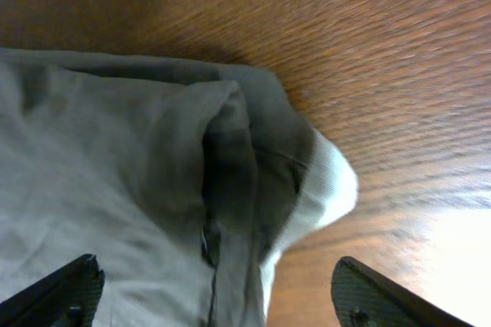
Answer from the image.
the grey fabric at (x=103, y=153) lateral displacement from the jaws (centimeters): left: 5
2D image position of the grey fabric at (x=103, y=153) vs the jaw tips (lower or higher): higher
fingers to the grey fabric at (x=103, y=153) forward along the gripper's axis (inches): 2
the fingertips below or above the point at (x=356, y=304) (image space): above
